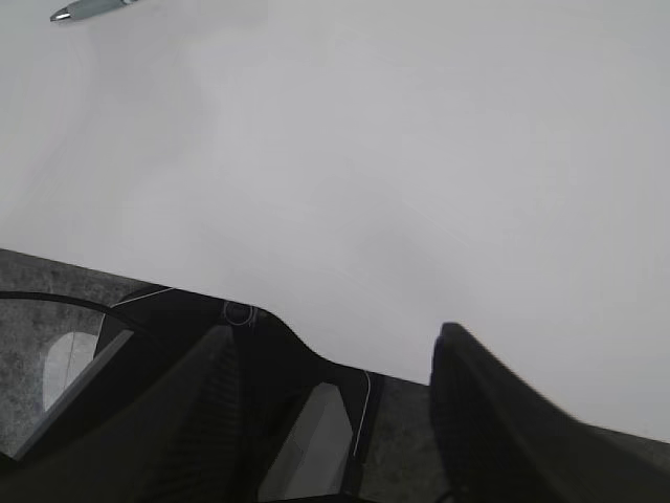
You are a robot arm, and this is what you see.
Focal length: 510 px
The distance from the camera to point (610, 455) comes out to 0.069 m.
Measured in 3D, the distance from point (515, 482) to point (81, 362) is 1.279 m.
The estimated depth of point (325, 307) from the camera is 0.344 m.
In the real scene, point (158, 65) and point (579, 365) are separated by 0.344 m, point to point.
Point (81, 362) is at a depth of 1.170 m.
Comparing how far point (24, 60) and point (515, 482) are from the camera, the nearer is point (515, 482).
Point (579, 365) is at a depth of 0.326 m.
Point (158, 65) has a depth from the camera of 0.362 m.
